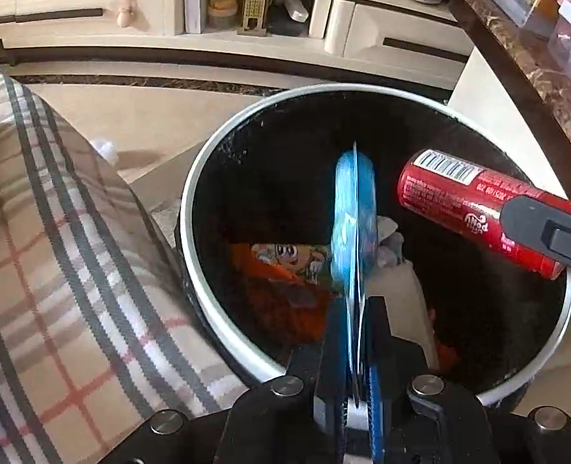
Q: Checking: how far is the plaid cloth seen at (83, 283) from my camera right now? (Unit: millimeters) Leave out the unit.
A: 172
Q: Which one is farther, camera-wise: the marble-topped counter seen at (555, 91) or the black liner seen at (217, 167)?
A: marble-topped counter
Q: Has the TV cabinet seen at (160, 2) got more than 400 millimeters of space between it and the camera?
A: yes
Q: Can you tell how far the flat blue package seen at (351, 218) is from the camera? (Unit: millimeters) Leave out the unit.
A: 121
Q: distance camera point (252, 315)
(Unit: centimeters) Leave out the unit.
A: 19.3
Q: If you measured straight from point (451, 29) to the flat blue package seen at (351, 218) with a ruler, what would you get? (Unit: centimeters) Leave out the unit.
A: 108.2
